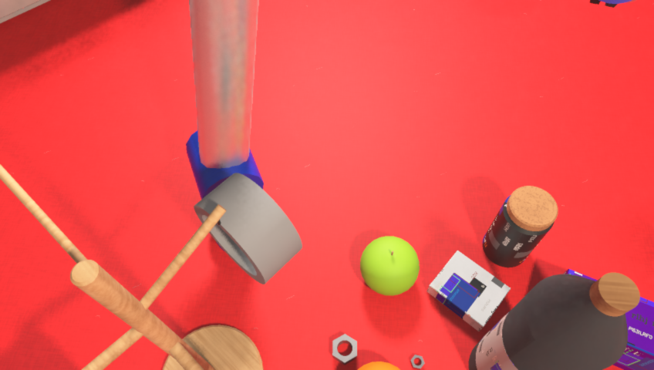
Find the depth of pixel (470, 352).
~65 cm
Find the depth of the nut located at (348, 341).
~64 cm
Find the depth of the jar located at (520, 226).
~61 cm
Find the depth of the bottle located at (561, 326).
~41 cm
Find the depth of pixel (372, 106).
~87 cm
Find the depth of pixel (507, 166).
~80 cm
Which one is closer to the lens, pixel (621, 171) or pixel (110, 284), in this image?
pixel (110, 284)
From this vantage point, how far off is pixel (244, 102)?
~49 cm
